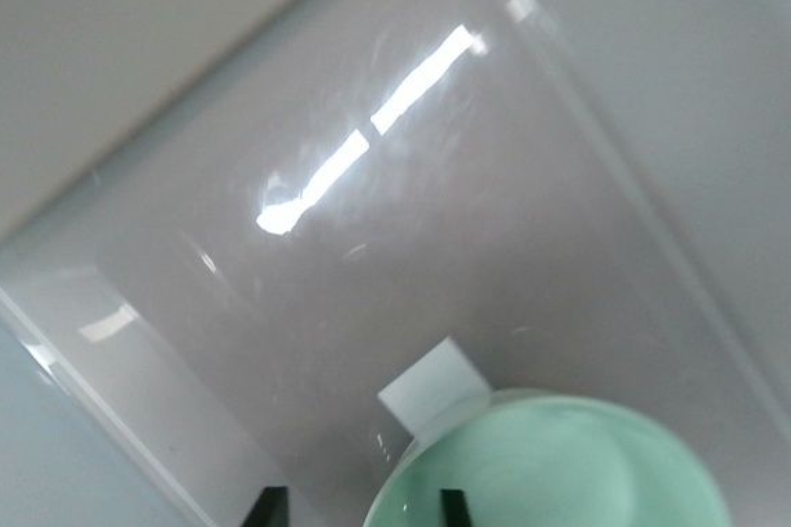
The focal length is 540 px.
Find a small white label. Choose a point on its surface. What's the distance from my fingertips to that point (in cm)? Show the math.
Where the fingertips would meet: pixel (363, 517), depth ≈ 16.4 cm
Small white label: pixel (430, 379), depth ≈ 20.6 cm
Forward = object depth − fingertip depth = 20.6 − 16.4 = 4.2 cm
Right of the fingertips ≈ 2.3 cm
Down from the fingertips ≈ -3.7 cm
Total distance = √(forward² + right² + down²) = √(4.2² + 2.3² + (-3.7)²) = 6.1 cm
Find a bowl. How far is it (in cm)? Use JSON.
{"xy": [559, 516], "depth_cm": 21.7}
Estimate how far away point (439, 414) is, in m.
0.208
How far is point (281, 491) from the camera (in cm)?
16.0
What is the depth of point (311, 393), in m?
0.206
